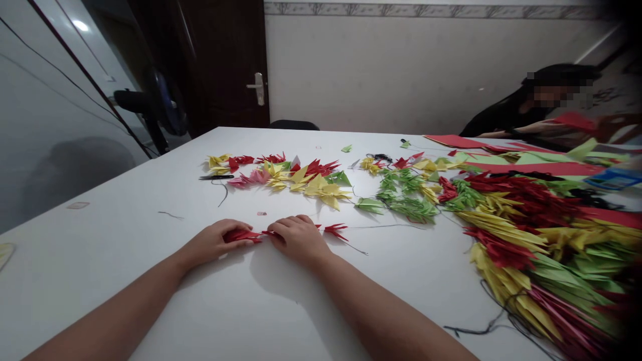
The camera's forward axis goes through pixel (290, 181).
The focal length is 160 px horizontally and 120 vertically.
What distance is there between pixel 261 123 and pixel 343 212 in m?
1.735

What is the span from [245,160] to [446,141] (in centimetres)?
112.0

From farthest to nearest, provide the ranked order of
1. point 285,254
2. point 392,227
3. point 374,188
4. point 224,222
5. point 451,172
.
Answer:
point 451,172, point 374,188, point 392,227, point 224,222, point 285,254

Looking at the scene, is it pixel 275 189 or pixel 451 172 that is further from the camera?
pixel 451 172

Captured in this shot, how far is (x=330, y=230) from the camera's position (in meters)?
0.325

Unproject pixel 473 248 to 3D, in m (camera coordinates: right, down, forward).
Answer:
(0.358, 0.175, 0.310)

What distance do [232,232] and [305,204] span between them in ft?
0.622

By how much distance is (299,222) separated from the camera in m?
0.287

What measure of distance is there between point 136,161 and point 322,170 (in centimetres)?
148.7

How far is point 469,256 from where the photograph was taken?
11.74 inches

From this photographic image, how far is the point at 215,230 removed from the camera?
278 mm

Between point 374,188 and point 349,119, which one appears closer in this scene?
point 374,188

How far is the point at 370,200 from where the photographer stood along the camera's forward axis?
409 millimetres

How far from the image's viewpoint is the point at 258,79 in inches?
56.94

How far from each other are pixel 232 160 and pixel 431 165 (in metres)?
0.744

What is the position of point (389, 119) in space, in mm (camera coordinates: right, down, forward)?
(1017, -846, 1626)

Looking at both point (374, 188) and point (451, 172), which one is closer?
point (374, 188)

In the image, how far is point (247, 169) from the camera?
0.585 m

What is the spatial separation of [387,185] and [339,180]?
0.139 m

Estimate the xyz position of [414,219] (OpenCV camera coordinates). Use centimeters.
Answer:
(28.9, 11.9, 36.9)

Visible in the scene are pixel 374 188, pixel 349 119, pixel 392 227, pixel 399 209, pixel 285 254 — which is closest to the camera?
pixel 285 254

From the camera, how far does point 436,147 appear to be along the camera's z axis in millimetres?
824

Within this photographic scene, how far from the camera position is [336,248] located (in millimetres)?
302
